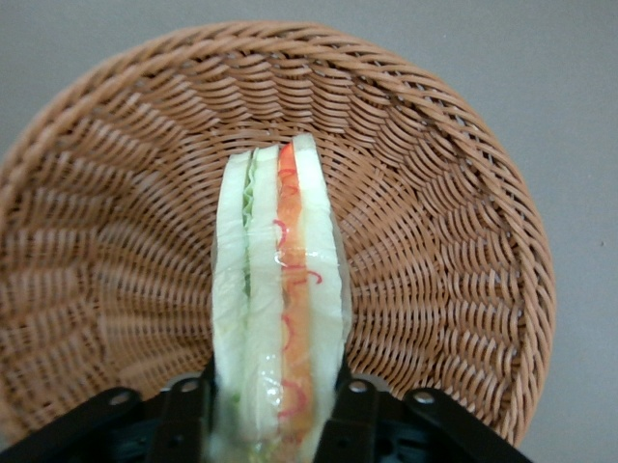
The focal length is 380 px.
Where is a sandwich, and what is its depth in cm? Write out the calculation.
Position in the image: (277, 310)
Endpoints: (211, 296), (350, 303)
Apparent size = sqrt((350 - 211)**2 + (303 - 296)**2) = 139 px
Actual size ~ 5.3 cm
Depth = focal length * actual size / apparent size = 380 * 5.3 / 139 = 14.5 cm
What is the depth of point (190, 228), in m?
0.23
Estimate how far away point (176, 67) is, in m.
0.17
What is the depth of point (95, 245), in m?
0.22
